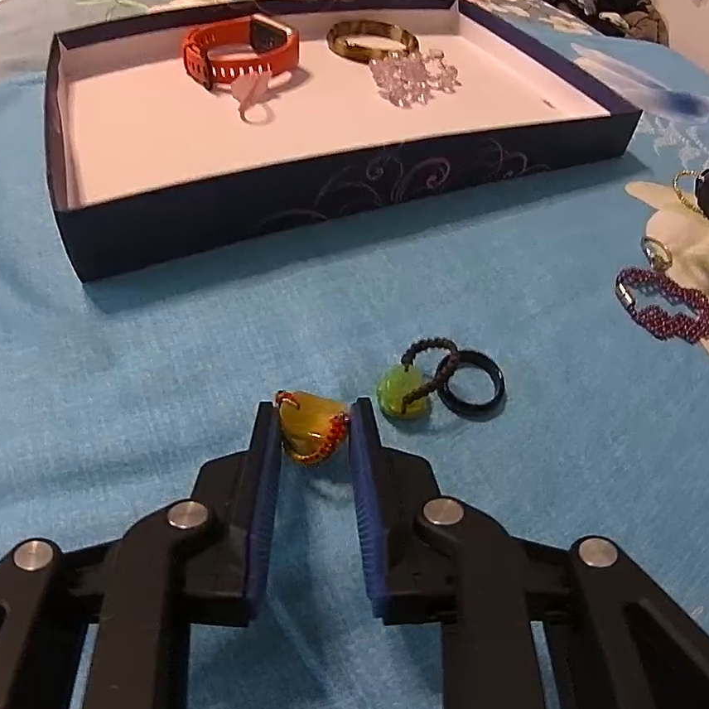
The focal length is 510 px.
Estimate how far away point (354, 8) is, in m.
0.32
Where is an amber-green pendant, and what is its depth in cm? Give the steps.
Position in the image: (399, 382)
Edge pixels: (397, 365), (406, 419)
Size in pixels = √((406 - 397)² + (419 - 365)²) = 55 px
Actual size ≈ 1.6 cm
Depth = focal length × actual size / size in pixels = 510 × 1.6 / 55 = 14.8 cm
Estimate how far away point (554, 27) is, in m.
0.71
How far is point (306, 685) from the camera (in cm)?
9.0
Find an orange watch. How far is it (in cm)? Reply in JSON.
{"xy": [224, 68], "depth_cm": 25.0}
